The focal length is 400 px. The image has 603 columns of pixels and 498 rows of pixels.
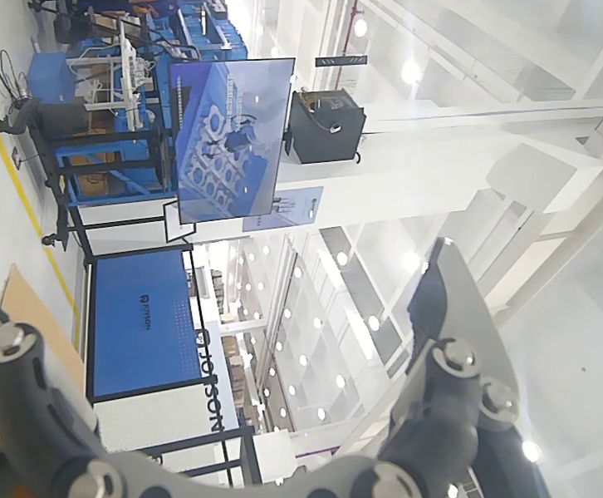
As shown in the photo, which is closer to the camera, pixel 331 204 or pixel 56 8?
pixel 56 8

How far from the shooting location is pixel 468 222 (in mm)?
7793

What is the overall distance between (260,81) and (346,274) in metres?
7.06

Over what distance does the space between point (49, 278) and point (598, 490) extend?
985.4 cm

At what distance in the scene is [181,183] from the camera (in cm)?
291.3

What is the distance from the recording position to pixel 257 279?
9.13 metres

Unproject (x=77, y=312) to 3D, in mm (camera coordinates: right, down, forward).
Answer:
(-2004, 579, 3350)

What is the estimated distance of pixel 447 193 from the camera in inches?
201.56

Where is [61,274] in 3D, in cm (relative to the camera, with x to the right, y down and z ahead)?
(-193.5, 21.8, 297.4)

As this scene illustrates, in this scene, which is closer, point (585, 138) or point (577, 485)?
point (585, 138)

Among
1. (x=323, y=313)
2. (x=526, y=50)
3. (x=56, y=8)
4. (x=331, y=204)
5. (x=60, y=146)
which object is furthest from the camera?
(x=323, y=313)

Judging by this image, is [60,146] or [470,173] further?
[470,173]

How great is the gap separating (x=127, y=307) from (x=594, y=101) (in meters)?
6.32

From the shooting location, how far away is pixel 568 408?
8351 mm

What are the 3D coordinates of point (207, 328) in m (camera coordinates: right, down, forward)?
(-0.870, 0.740, 3.644)

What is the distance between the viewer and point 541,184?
489.3cm

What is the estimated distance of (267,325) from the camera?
368.12 inches

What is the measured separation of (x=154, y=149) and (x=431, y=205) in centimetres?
363.0

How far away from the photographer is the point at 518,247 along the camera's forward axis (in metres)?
6.23

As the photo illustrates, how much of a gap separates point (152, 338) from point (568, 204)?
501.5 cm

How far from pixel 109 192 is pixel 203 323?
58.06 inches

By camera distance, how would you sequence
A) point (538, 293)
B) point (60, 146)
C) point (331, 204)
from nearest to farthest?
point (60, 146), point (331, 204), point (538, 293)

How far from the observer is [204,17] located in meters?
4.79
